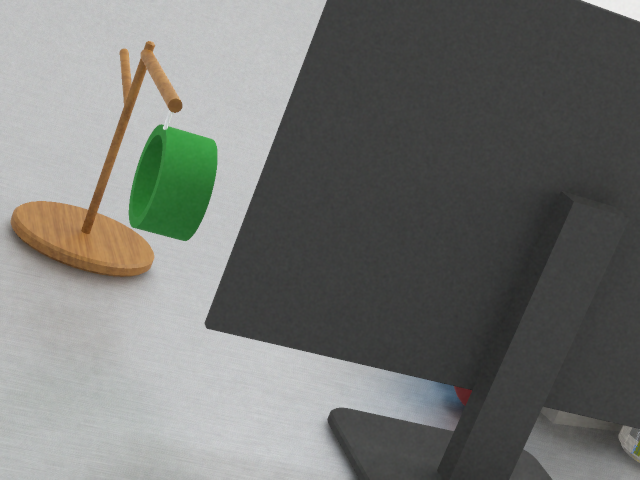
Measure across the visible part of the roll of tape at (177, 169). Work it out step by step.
Actual span ≈ 9.3 cm
Edge pixels: (159, 234), (188, 132)
Span in pixels = √((188 - 159)² + (234 - 132)²) = 106 px
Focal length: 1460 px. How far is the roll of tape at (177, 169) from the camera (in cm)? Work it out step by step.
Depth = focal length × actual span / span in pixels = 1460 × 9.3 / 106 = 128.1 cm
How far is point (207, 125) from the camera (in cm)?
215.1
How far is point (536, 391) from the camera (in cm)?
123.8
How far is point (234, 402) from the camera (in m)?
1.274
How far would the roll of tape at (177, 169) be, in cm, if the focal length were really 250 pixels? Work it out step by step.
Depth = focal length × actual span / span in pixels = 250 × 9.3 / 106 = 21.9 cm
